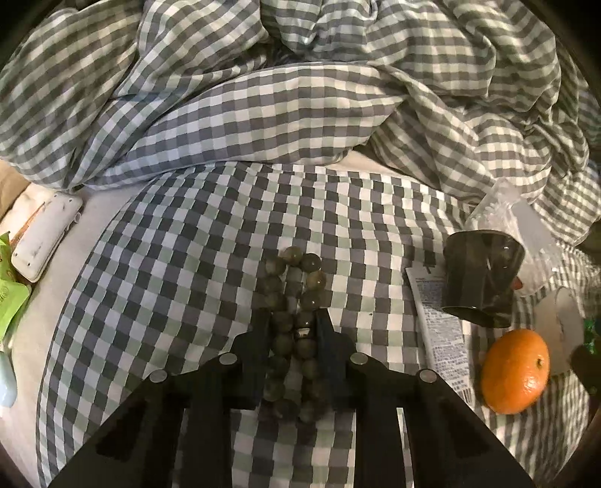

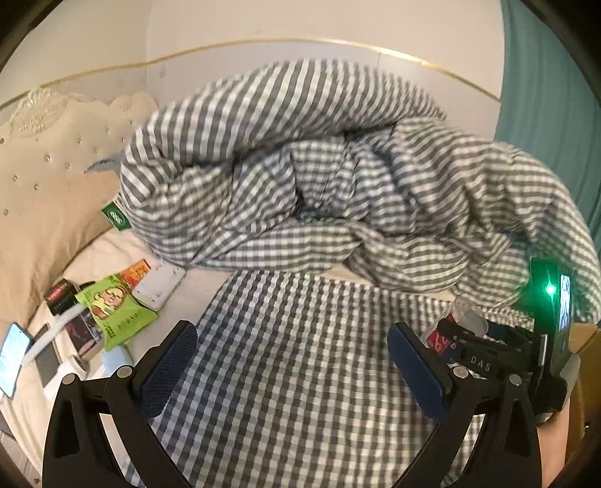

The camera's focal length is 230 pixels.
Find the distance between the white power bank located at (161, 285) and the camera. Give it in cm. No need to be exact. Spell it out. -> thirty-six centimetres
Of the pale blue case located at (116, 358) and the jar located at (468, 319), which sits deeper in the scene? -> the pale blue case
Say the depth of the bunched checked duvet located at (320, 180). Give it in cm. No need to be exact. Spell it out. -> thirty-seven centimetres
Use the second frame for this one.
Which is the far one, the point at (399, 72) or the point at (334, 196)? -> the point at (399, 72)
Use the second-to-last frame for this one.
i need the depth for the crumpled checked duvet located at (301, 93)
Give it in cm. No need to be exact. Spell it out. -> fourteen centimetres
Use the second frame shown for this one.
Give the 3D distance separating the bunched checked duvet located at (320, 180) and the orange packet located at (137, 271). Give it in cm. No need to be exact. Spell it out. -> thirty-nine centimetres
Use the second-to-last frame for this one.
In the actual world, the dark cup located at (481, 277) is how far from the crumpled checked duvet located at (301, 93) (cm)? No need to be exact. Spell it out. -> seventeen centimetres
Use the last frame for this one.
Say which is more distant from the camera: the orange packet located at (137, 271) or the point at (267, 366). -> the orange packet located at (137, 271)
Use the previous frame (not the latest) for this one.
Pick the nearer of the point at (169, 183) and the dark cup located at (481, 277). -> the dark cup located at (481, 277)
